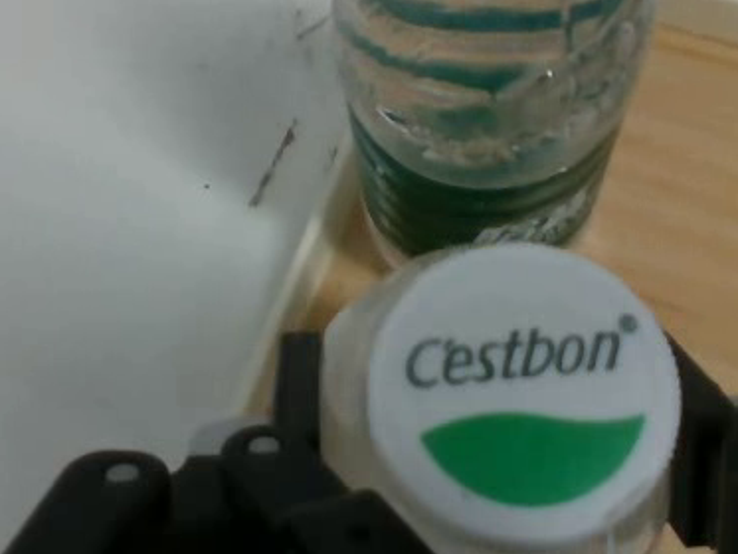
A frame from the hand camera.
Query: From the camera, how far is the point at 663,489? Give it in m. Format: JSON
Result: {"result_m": 0.159}
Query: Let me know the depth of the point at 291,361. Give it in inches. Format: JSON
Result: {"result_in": 6.8}
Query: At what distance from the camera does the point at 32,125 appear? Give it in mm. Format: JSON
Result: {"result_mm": 358}
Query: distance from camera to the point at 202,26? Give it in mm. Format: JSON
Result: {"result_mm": 367}
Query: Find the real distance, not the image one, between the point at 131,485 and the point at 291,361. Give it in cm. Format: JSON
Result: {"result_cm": 4.2}
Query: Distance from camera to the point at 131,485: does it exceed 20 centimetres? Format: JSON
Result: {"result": false}
